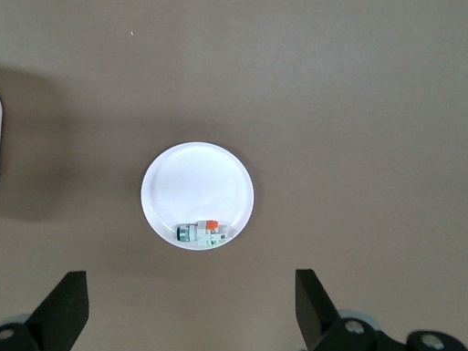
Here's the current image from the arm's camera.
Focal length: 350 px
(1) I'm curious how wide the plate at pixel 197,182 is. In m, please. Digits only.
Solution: 0.183
